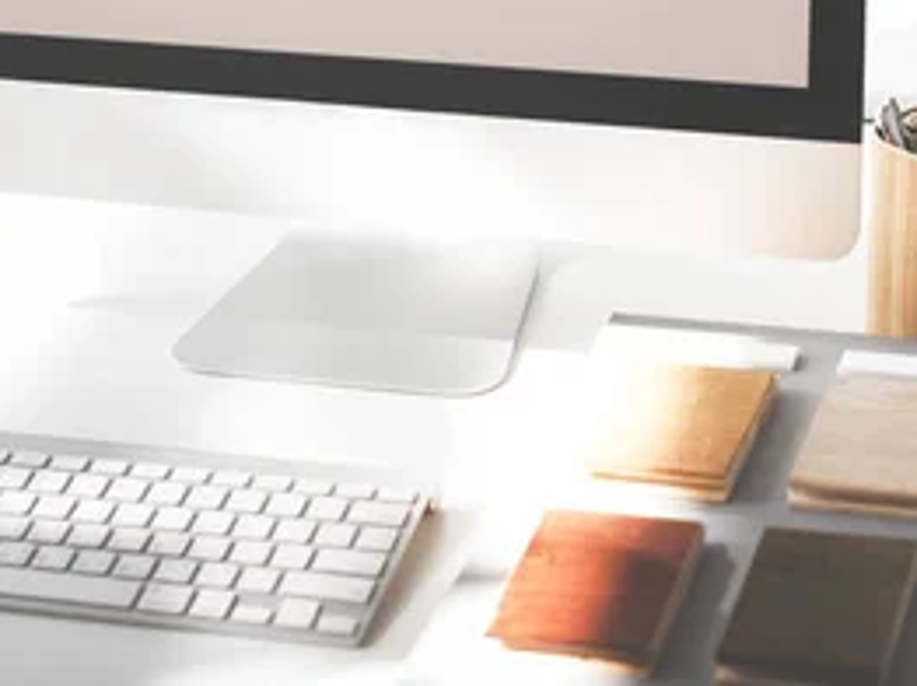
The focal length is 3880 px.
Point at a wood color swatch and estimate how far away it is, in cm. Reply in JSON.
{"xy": [600, 586], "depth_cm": 166.1}
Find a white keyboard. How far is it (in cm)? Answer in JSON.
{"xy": [99, 533], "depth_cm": 174.4}
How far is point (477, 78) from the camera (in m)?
1.863
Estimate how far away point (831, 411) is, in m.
1.788
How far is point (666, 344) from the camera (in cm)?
184.8
